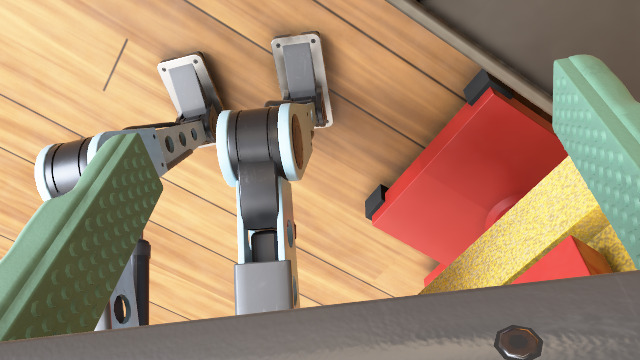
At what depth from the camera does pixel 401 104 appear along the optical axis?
1.111 metres

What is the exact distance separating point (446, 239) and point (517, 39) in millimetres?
992

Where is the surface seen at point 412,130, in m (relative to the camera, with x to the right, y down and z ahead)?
(0.190, -0.102, 1.142)

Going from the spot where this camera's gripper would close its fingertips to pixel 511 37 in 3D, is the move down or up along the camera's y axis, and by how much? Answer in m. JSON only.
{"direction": "up", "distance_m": 0.045}

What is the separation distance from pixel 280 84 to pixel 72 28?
40.7cm

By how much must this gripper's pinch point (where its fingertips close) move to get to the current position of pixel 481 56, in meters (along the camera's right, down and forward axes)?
(0.060, -0.036, 0.073)

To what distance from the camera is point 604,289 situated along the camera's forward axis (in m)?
0.061

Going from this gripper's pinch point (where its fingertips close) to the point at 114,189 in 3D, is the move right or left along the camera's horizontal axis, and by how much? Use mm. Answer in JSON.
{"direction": "left", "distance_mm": 57}

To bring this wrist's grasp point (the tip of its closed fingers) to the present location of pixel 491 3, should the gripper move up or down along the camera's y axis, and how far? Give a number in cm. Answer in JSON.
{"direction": "up", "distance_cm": 5.6}

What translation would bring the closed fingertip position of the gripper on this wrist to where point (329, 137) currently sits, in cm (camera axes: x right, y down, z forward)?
(1.4, -7.5, 101.0)

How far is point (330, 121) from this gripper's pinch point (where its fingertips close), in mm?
967

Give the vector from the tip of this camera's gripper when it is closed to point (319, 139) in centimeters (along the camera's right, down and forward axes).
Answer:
(-0.7, -7.1, 101.4)

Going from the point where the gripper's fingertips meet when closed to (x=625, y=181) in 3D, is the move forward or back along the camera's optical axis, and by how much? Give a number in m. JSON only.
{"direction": "back", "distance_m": 0.051}

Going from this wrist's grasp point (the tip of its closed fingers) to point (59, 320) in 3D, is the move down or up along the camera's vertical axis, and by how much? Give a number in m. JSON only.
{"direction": "down", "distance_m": 0.042}

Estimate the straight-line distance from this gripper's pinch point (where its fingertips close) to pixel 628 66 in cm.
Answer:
15.1

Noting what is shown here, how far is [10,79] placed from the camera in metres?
1.123

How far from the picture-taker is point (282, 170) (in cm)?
64.0

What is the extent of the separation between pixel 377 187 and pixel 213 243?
425 mm

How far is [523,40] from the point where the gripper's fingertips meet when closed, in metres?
0.118

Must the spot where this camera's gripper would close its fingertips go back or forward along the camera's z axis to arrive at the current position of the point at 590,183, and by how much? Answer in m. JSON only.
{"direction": "back", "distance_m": 0.031}
